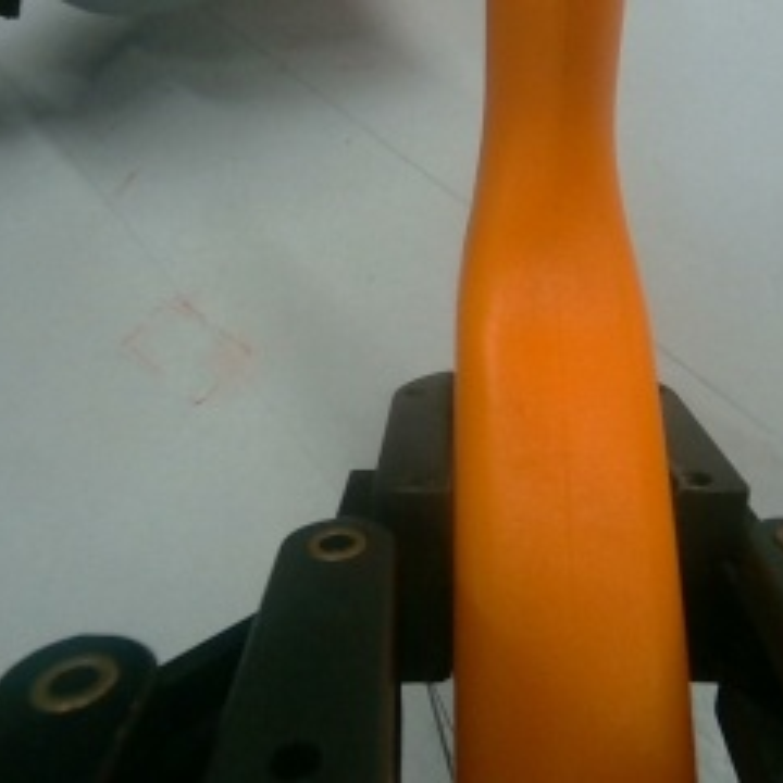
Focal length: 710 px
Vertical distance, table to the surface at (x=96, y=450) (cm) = 0.0
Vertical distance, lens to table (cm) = 17.1
